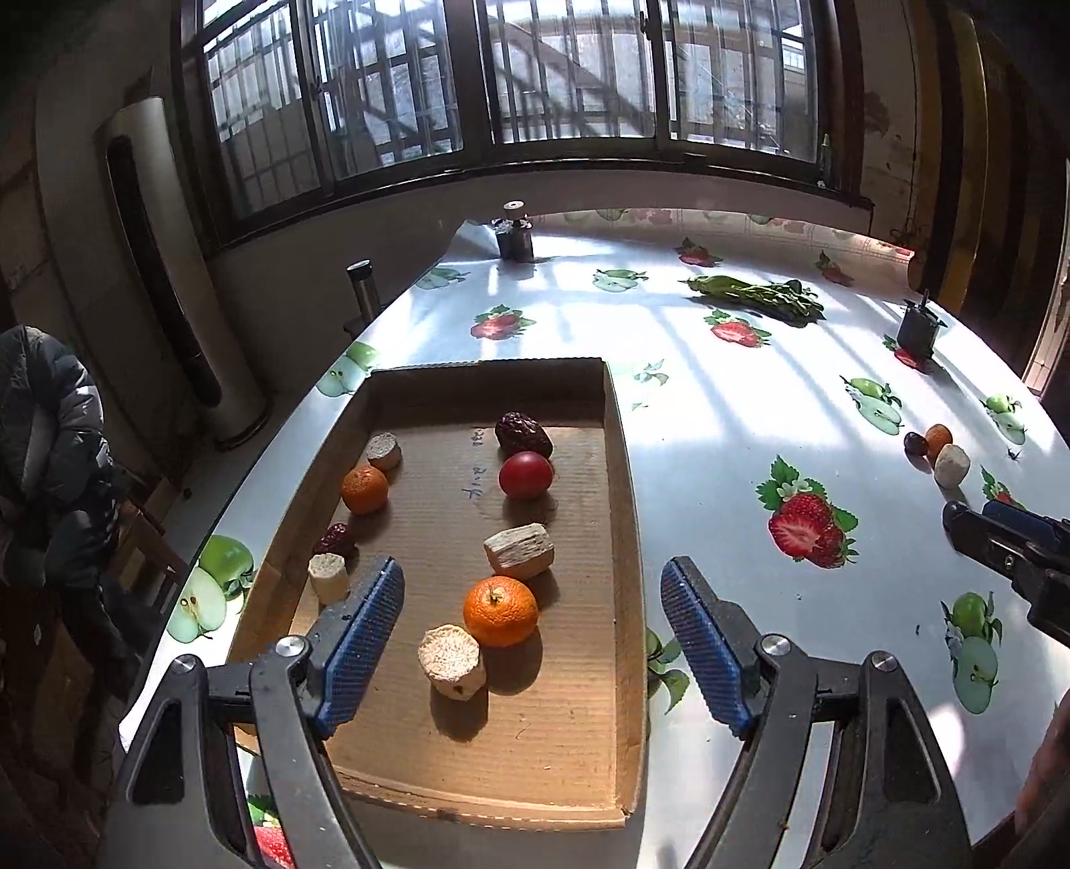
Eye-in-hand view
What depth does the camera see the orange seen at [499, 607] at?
Around 17.9 centimetres.
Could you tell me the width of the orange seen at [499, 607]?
Around 3.5 centimetres.
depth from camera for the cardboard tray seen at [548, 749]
Around 15.2 centimetres.
